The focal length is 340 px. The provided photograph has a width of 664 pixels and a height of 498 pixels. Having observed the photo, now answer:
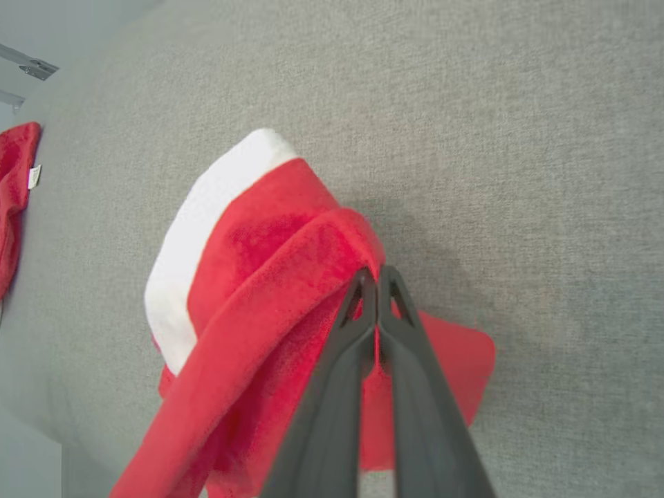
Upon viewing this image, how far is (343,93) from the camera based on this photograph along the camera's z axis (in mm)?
201

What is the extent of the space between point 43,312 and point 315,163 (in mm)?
388

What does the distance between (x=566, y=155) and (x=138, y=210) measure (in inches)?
11.93

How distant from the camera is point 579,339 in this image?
131 millimetres

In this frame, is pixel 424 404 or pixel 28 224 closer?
pixel 424 404

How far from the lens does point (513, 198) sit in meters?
0.15

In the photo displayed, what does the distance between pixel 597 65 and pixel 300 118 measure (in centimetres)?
15.5

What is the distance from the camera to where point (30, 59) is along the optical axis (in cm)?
90.0

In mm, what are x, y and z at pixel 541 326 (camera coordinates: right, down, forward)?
(90, 33, 138)

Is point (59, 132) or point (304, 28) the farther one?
point (59, 132)

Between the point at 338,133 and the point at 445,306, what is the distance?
114mm

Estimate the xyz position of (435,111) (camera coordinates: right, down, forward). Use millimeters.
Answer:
(53, -70, 169)

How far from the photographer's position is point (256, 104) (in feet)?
0.77

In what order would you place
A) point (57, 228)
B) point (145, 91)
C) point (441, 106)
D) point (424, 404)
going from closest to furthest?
point (424, 404), point (441, 106), point (145, 91), point (57, 228)

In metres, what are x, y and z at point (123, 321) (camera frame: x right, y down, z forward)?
(-0.174, 0.061, 0.302)

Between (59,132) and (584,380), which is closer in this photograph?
(584,380)

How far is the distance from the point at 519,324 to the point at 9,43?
4.054ft

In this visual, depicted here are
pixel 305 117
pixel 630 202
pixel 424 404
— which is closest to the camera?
pixel 424 404

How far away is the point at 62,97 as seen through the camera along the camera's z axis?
0.43 m

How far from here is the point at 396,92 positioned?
0.597ft

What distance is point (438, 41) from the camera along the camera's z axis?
17.2 centimetres

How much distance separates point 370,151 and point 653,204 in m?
0.13

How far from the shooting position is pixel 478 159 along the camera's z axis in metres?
0.16
